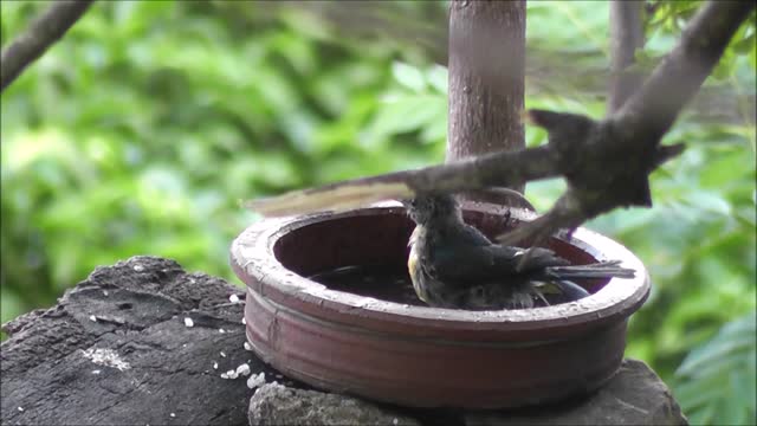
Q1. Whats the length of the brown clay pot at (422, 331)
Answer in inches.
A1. ~8.3 inches

